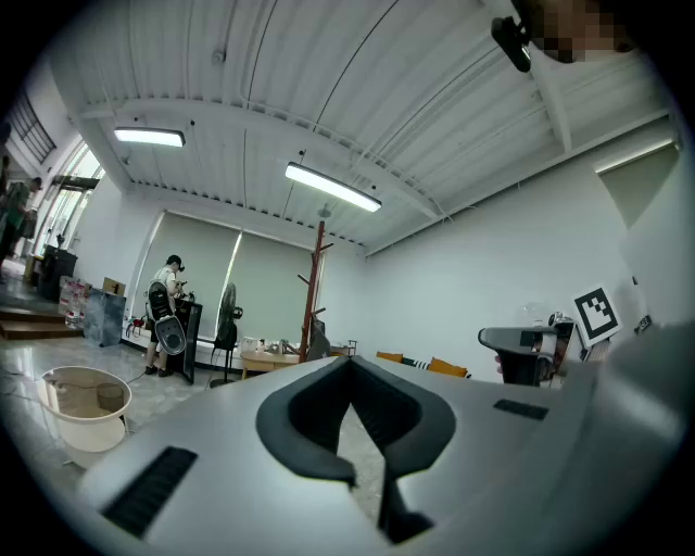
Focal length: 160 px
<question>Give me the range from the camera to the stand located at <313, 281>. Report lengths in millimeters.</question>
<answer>Around 900 mm.</answer>
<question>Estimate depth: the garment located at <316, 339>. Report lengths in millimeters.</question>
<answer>It's 751 mm away.</answer>
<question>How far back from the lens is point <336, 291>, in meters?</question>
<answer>Looks like 3.354 m.</answer>
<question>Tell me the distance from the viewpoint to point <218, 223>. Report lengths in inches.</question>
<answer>Close to 98.6 in.</answer>
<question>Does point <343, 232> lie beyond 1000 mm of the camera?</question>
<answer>yes</answer>
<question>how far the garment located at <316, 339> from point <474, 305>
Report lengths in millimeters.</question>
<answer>Best guess: 1872 mm.</answer>
